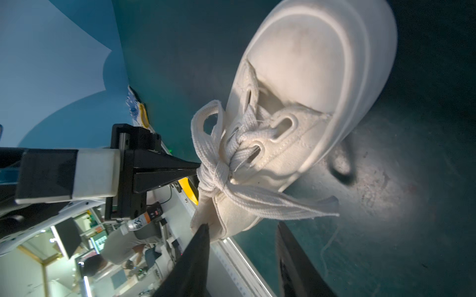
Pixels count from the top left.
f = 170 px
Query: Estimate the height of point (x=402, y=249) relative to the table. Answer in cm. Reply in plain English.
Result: Point (x=402, y=249) is 0.0 centimeters above the table.
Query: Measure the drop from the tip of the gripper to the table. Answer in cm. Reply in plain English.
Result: To bring its tips level with the table, the hand must descend 9.8 centimeters.
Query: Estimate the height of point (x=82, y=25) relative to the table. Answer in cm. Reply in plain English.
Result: Point (x=82, y=25) is 6.8 centimeters above the table.
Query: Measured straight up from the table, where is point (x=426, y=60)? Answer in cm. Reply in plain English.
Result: Measured up from the table, point (x=426, y=60) is at 0.0 centimeters.
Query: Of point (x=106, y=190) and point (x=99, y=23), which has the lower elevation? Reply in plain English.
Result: The one that's lower is point (x=99, y=23).
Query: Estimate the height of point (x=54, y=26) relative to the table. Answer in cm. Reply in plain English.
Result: Point (x=54, y=26) is 12.4 centimeters above the table.
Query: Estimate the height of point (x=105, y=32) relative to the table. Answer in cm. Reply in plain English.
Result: Point (x=105, y=32) is 2.3 centimeters above the table.
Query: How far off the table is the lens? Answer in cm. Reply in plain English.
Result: The lens's height over the table is 14.1 centimeters.
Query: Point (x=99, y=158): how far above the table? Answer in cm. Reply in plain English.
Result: Relative to the table, the height of point (x=99, y=158) is 14.2 centimeters.
